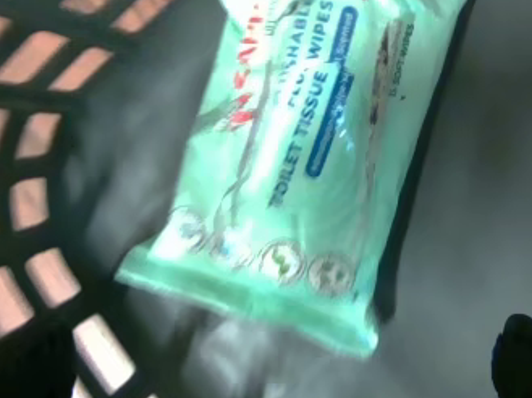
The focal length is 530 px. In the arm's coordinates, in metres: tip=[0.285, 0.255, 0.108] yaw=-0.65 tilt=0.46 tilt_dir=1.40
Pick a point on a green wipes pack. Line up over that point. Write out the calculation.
Green wipes pack: pixel (340, 4)
Going straight down, the gripper lands at: (325, 261)
Error right in the picture ~ 0.004 m
Error up in the picture ~ 0.074 m
Picture right, in the arm's axes = (cos(yaw), sin(yaw)) = (cos(-0.65), sin(-0.65)) = (0.796, -0.605)
Picture up, in the arm's axes = (-sin(yaw), cos(yaw)) = (0.605, 0.796)
Move = error right * picture right + error up * picture up = 0.004 * (0.796, -0.605) + 0.074 * (0.605, 0.796) = (0.048, 0.056) m
Target = tip + move = (0.285, 0.255) + (0.048, 0.056) = (0.333, 0.311) m
Distance to move = sqrt(0.048**2 + 0.056**2) = 0.074 m
Lined up already (within 0.02 m)? 0.074 >= 0.02, so no
